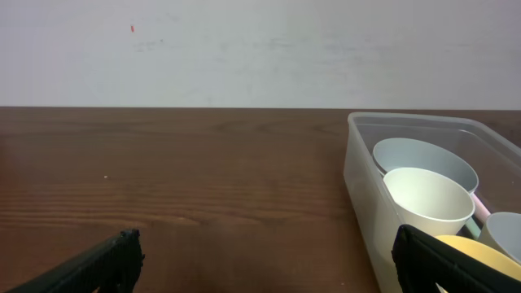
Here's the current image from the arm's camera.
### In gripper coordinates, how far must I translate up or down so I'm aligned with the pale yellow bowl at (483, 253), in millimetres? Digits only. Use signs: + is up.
-84

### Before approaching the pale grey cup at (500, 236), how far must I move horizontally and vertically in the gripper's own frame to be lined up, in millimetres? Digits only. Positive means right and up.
191, -84

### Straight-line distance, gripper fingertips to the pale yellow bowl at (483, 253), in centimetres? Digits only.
20

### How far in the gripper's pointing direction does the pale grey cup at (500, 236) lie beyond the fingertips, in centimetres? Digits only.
9

